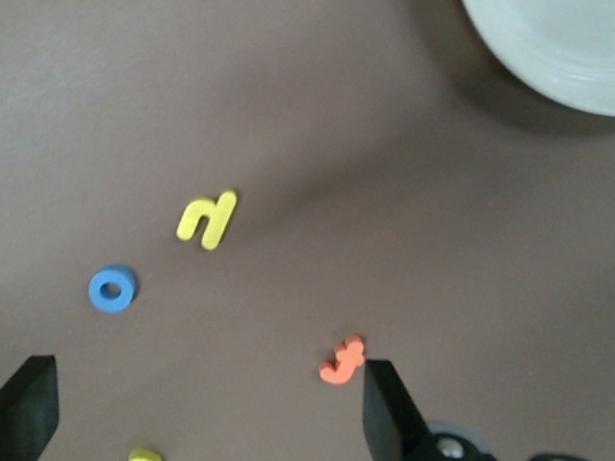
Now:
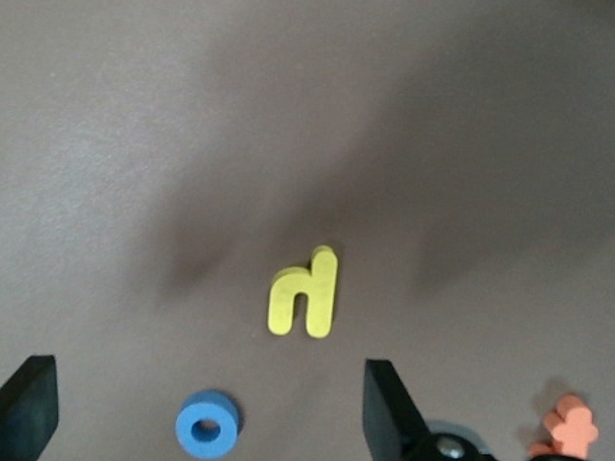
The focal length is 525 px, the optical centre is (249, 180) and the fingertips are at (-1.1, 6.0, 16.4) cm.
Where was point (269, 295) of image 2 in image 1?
[183, 211]
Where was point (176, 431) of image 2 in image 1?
[88, 286]
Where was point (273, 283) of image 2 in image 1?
[189, 203]
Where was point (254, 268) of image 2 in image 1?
[178, 191]
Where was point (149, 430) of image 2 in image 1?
[68, 282]
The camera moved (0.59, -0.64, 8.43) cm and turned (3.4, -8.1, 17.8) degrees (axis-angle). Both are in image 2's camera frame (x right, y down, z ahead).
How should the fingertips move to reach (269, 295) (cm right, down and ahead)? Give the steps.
Match in image 1: (183, 211)
Lens distortion: small
Corrected for the turn = (183, 211) rotated by (-3.4, 8.1, -17.8) degrees = (274, 249)
Parallax in y = 249 - 295 = -46 px
Pixels from centre = 249 - 180 = 69 px
Depth = (focal length × move down - pixels from centre × move ahead) / parallax = (525 × (-0.64) - 69 × 8.43) / (-46) = (-336 - 581.67) / (-46) = -917.67 / (-46) = 19.9 cm
Right of the camera = (x - centre x) × depth / focal length = (269 - 249) × 19.9 / 525 = 0.8 cm
Down from the camera = (y - centre y) × depth / focal length = (295 - 180) × 19.9 / 525 = 4.4 cm
Offset = (right, down, depth) - fingertips = (0.8, 4.4, 19.9) - (-1.1, 6.0, 16.4) = (1.9, -1.6, 3.5) cm
Between the fingers? no
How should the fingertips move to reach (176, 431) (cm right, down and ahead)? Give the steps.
Match in image 1: (88, 286)
Lens distortion: small
Corrected for the turn = (88, 286) rotated by (-3.4, 8.1, -17.8) degrees = (207, 348)
Parallax in y = 348 - 431 = -83 px
Pixels from centre = 348 - 180 = 168 px
Depth = (focal length × move down - pixels from centre × move ahead) / parallax = (525 × (-0.64) - 168 × 8.43) / (-83) = (-336 - 1416.24) / (-83) = -1752.24 / (-83) = 21.1 cm
Right of the camera = (x - centre x) × depth / focal length = (176 - 249) × 21.1 / 525 = -2.9 cm
Down from the camera = (y - centre y) × depth / focal length = (431 - 180) × 21.1 / 525 = 10.1 cm
Offset = (right, down, depth) - fingertips = (-2.9, 10.1, 21.1) - (-1.1, 6.0, 16.4) = (-1.8, 4.1, 4.7) cm
Between the fingers? no
